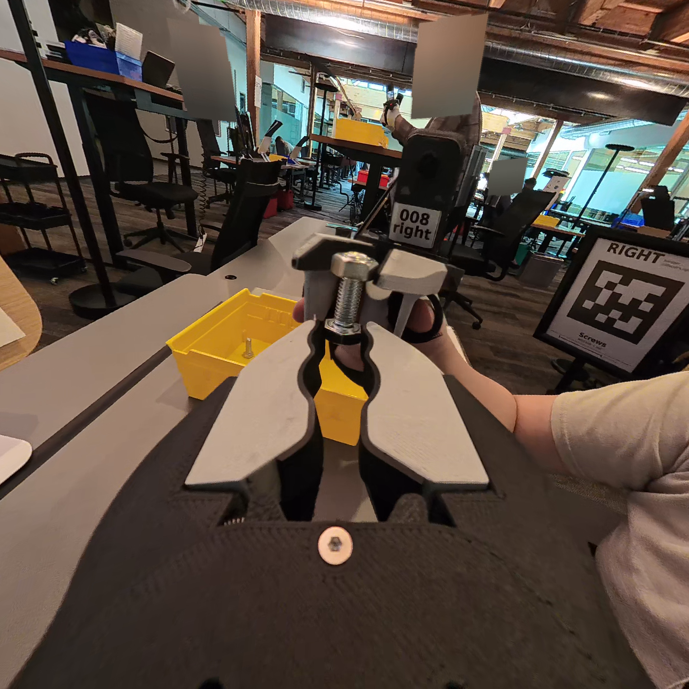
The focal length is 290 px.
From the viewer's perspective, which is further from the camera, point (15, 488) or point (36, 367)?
point (36, 367)

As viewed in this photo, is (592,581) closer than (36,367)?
Yes

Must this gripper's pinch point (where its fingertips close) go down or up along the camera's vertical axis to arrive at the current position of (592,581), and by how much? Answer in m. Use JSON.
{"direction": "down", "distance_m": 0.049}

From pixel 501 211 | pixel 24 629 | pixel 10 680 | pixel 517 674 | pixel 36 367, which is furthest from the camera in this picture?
pixel 501 211

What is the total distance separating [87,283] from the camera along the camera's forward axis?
79.51 inches

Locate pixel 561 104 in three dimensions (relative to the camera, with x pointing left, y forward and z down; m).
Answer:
(-3.635, 4.844, -4.014)

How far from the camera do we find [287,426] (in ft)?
0.252

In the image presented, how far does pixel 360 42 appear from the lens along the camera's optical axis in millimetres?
4697

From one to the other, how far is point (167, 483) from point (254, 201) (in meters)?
1.307

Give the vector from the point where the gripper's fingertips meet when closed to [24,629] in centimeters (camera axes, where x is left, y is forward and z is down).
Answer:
(24.5, 7.8, 22.8)

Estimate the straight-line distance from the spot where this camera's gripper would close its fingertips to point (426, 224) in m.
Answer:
0.141

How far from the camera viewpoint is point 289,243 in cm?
131.4

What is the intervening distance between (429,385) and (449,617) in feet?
0.184

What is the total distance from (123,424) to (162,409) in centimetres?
4.7

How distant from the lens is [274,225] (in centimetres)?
418.4

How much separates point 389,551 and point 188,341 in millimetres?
432

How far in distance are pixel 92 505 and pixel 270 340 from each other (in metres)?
0.351

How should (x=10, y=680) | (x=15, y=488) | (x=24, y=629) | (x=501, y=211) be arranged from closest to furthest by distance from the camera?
(x=10, y=680)
(x=24, y=629)
(x=15, y=488)
(x=501, y=211)

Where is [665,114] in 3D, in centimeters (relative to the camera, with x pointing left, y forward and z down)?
(-519.3, 467.1, -372.0)

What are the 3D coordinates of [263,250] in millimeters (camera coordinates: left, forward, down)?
(329, 1181, -385)

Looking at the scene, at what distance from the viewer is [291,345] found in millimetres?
109

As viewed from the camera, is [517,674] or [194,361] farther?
[194,361]

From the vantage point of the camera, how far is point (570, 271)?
72.7 cm

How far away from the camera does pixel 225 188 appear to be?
4.847 m

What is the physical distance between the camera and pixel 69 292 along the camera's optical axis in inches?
74.41

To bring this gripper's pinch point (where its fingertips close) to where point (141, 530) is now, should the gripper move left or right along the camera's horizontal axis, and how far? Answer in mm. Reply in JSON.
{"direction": "left", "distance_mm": 39}

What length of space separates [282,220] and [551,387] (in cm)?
411.8
